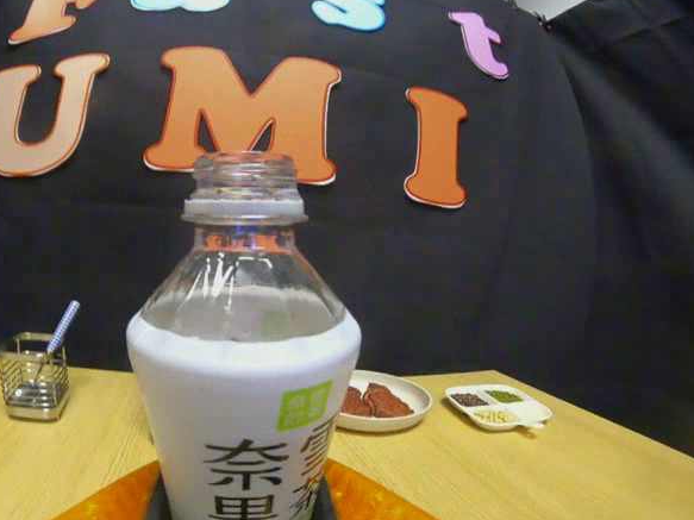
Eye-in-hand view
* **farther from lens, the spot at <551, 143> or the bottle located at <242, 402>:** The spot at <551, 143>.
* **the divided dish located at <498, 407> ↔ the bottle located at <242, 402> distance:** 518 mm.
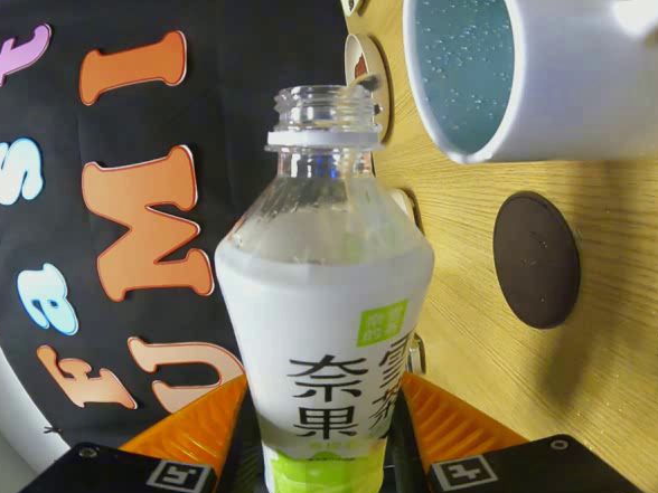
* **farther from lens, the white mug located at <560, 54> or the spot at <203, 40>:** The spot at <203, 40>.
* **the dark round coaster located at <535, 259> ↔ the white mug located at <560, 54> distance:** 164 mm.
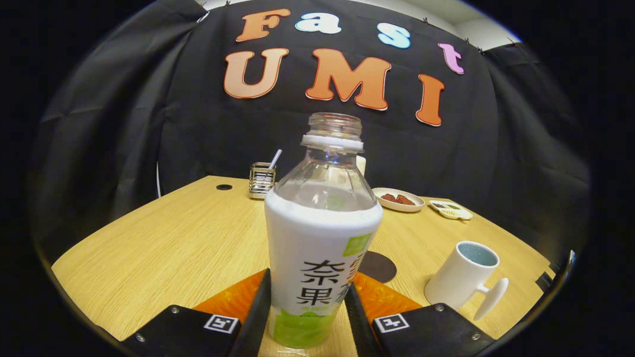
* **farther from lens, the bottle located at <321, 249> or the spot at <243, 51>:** The spot at <243, 51>.
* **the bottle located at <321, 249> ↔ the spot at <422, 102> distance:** 873 mm.
